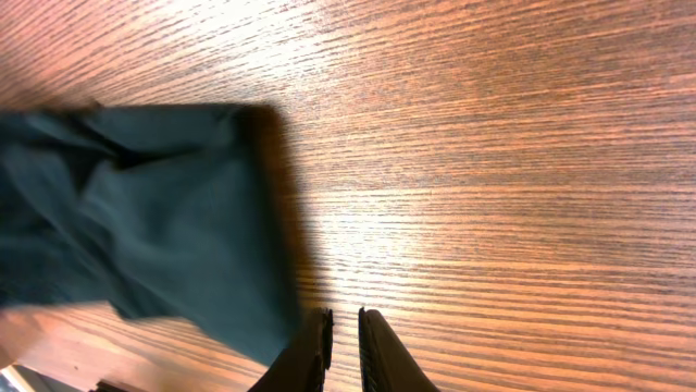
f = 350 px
What depth would a depth sensor at the camera report for the point at (463, 332)? In inches, please. 6.6
What's the range from the camera to the point at (447, 210)? In inches, please. 5.6
What is the true 3D distance from the point at (495, 178) to the point at (233, 53)? In inches, please. 4.6
Can you tell me whether the point at (156, 216) or the point at (495, 178) is closer to the camera? point at (495, 178)
